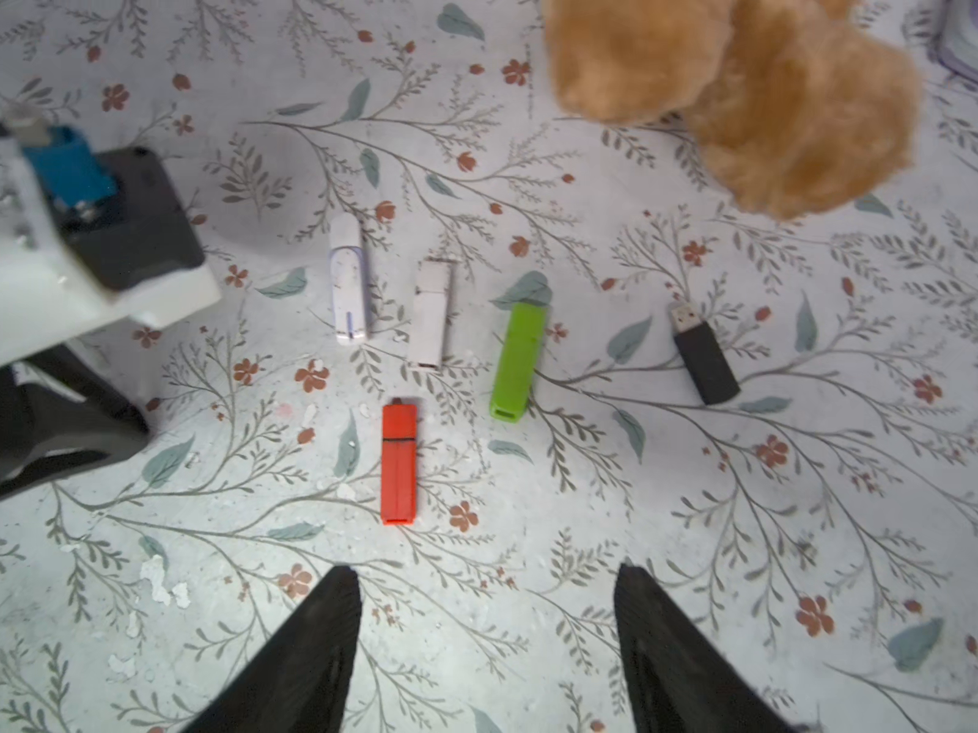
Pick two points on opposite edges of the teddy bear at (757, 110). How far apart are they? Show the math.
Actual size ≈ 13.1 cm
Edge pixels: (563, 110), (919, 110)
Apparent size = 919 - 563 = 356 px
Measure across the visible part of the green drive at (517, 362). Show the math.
Actual size ≈ 5.9 cm
Edge pixels: (504, 421), (531, 304)
Apparent size = √((531 - 504)² + (421 - 304)²) = 120 px
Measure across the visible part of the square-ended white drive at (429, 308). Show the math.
Actual size ≈ 5.3 cm
Edge pixels: (424, 366), (435, 260)
Apparent size = √((435 - 424)² + (366 - 260)²) = 107 px
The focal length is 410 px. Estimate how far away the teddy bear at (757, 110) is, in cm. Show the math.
Depth = focal length × actual size / apparent size = 410 × 13.1 / 356 = 15.1 cm
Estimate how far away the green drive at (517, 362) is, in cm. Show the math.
Depth = focal length × actual size / apparent size = 410 × 5.9 / 120 = 20.2 cm
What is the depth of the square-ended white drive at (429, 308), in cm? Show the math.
Depth = focal length × actual size / apparent size = 410 × 5.3 / 107 = 20.3 cm
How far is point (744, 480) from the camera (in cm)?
21.2
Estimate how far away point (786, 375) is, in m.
0.219
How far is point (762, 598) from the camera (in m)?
0.204
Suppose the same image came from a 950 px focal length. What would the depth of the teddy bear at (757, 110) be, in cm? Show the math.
Depth = focal length × actual size / apparent size = 950 × 13.1 / 356 = 35.0 cm
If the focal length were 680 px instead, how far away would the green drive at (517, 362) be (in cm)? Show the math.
Depth = focal length × actual size / apparent size = 680 × 5.9 / 120 = 33.4 cm
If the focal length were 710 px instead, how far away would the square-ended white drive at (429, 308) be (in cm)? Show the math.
Depth = focal length × actual size / apparent size = 710 × 5.3 / 107 = 35.2 cm
